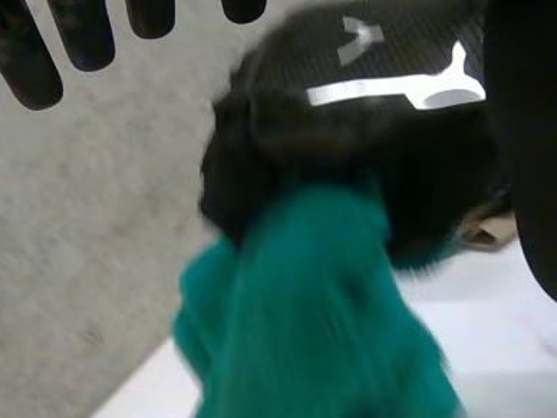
Input: Check whether pixel (x=181, y=391) lies at a greater depth than pixel (x=118, y=242). Return a boolean.
Output: False
Input: Quick check: how far is pixel (x=118, y=242) from pixel (x=66, y=401)? Use mm. Roughly is fine.
Output: That's roughly 205 millimeters.
Input: Compare the depth of pixel (x=81, y=206) and pixel (x=500, y=319). Which is farther?
Output: I think pixel (x=81, y=206).
Input: Which one is more distant from the lens: pixel (x=10, y=213) or pixel (x=491, y=365)?
Output: Pixel (x=10, y=213) is the farther one.
Input: Where along the depth axis is pixel (x=66, y=401), counting from the camera? Use mm. Roughly is fine.
Output: 631 millimeters.
Input: Distance, pixel (x=491, y=365) to pixel (x=10, y=213)? Use mm. Roughly is fine.
Output: 524 millimeters
